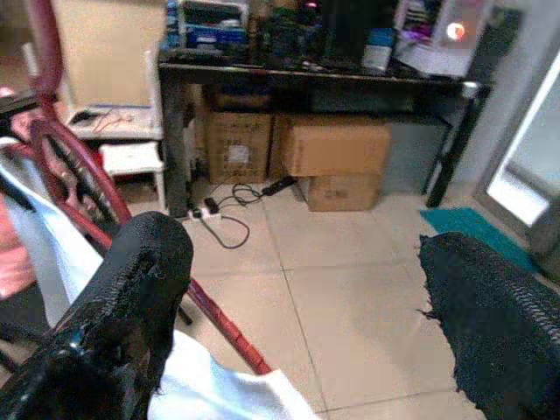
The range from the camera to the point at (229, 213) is 152cm.
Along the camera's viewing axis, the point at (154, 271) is 7cm out.
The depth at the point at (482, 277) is 8cm.
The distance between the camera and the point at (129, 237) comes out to 8cm.
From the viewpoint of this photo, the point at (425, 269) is 10cm away.
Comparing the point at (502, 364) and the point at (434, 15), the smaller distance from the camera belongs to the point at (502, 364).
